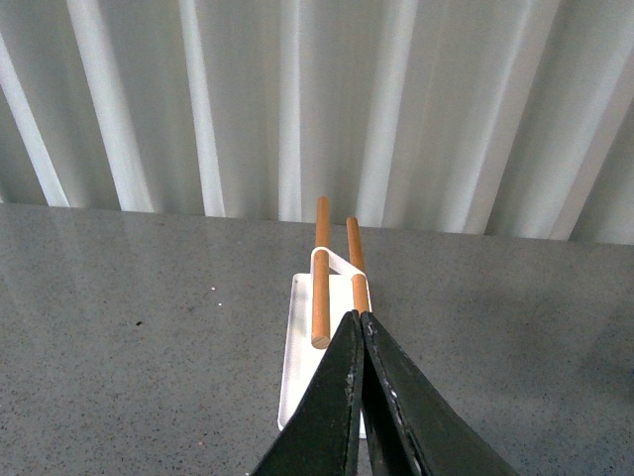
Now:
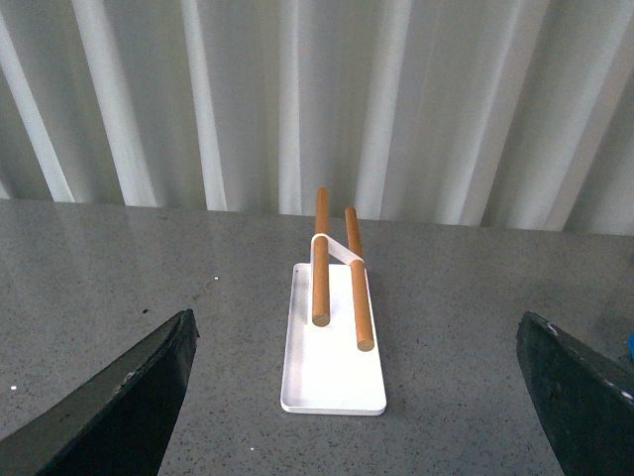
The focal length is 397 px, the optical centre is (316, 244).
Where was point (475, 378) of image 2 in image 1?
[480, 398]
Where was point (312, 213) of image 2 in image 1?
[313, 220]
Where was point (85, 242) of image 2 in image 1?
[79, 249]
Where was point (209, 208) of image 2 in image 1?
[207, 214]
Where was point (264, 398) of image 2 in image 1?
[260, 418]
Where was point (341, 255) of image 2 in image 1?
[342, 269]
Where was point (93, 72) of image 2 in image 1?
[88, 75]
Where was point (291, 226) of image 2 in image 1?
[291, 234]
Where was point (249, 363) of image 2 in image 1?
[245, 380]
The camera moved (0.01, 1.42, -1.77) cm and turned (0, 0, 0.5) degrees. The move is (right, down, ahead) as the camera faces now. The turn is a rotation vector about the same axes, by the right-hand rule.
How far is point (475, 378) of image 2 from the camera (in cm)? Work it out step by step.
Same point in image 1: (480, 398)
Lens distortion: small
Without the rotation = (480, 398) rotated by (0, 0, -0.5) degrees = (481, 397)
Shift in y = 397 - 378 = 19 px
Pixels from centre = 397 - 244 = 153 px
Depth = (focal length · move down - pixels from centre · move ahead) / shift = (397 · 1.42 - 153 · (-1.77)) / 19 = (563.74 - (-270.81)) / 19 = 834.55 / 19 = 43.9 cm
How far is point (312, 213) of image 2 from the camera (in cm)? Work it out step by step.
Same point in image 1: (313, 220)
Lens distortion: small
Without the rotation = (313, 220) rotated by (0, 0, -0.5) degrees = (313, 220)
Shift in y = 220 - 213 = 7 px, too small to triangulate
Depth by eye ≈ 76.8 cm
